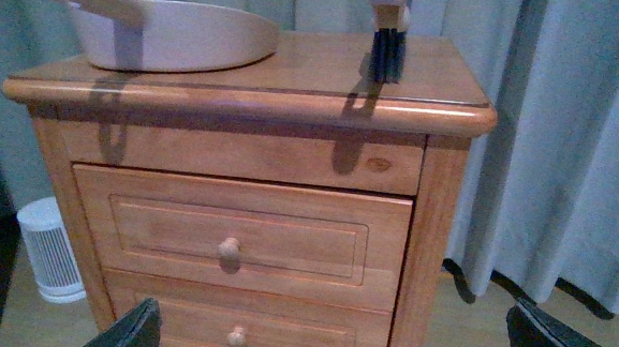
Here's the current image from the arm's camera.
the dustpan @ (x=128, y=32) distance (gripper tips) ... 16.0 inches
